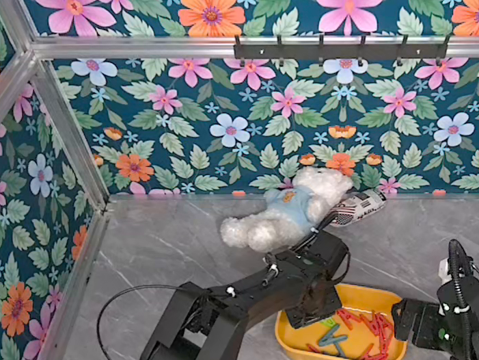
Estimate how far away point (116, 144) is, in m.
1.14
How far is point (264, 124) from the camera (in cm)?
111.1
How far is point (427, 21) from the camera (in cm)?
92.5
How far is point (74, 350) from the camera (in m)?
0.98
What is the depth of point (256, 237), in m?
0.99
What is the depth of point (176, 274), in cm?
109.1
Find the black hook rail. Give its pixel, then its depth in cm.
(279, 52), 93.9 cm
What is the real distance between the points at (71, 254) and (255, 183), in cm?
45.8
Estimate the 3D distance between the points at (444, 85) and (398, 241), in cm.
34.7
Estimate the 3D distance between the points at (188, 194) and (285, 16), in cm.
51.9
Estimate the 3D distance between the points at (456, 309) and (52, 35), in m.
0.88
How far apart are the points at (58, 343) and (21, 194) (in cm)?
30.2
